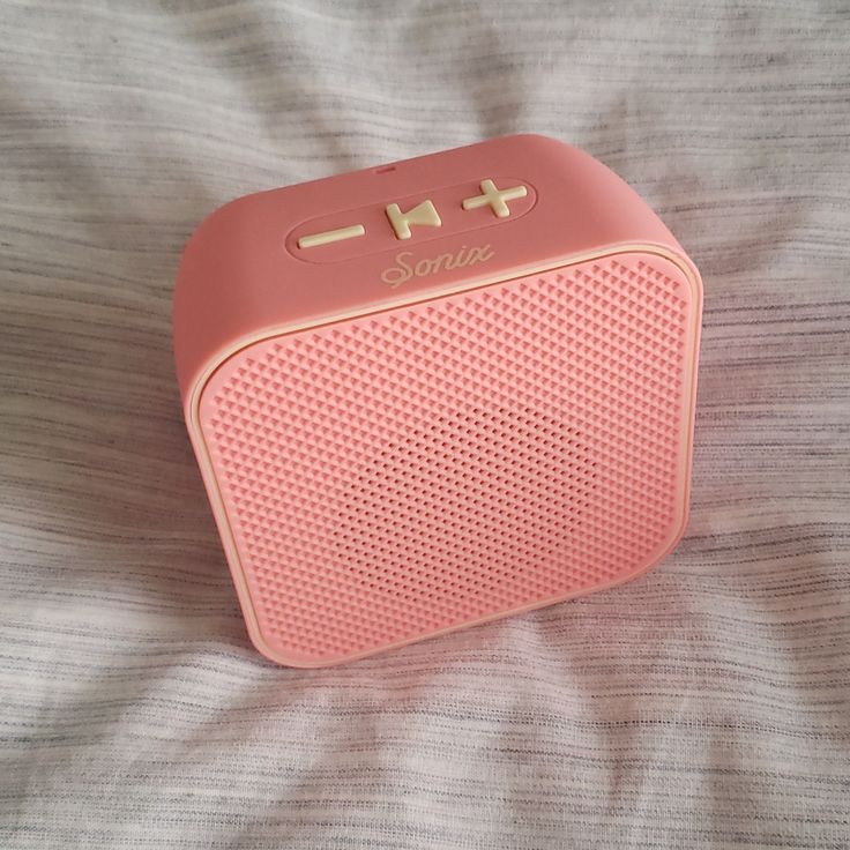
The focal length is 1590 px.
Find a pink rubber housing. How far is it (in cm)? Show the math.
Location: (437, 394)
Edges: (215, 509), (691, 265)
Size in pixels = sqrt((691 - 215)^2 + (509 - 265)^2) = 535 px
True size ≈ 9.0 cm
Depth = focal length * true size / size in pixels = 1590 * 9.0 / 535 = 26.7 cm
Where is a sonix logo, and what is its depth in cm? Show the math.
Location: (433, 263)
Edges: (381, 275), (493, 251)
Size in pixels = sqrt((493 - 381)^2 + (275 - 251)^2) = 115 px
True size ≈ 1.8 cm
Depth = focal length * true size / size in pixels = 1590 * 1.8 / 115 = 24.9 cm
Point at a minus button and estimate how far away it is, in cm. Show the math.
Location: (330, 236)
Edges: (298, 244), (365, 228)
Size in pixels = sqrt((365 - 298)^2 + (244 - 228)^2) = 69 px
True size ≈ 1.1 cm
Depth = focal length * true size / size in pixels = 1590 * 1.1 / 69 = 25.3 cm
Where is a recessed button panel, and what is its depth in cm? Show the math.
Location: (412, 220)
Edges: (285, 245), (535, 192)
Size in pixels = sqrt((535 - 285)^2 + (245 - 192)^2) = 256 px
True size ≈ 4.2 cm
Depth = focal length * true size / size in pixels = 1590 * 4.2 / 256 = 26.1 cm
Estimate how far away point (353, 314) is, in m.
0.25
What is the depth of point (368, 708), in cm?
27.7
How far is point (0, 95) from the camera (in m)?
0.32
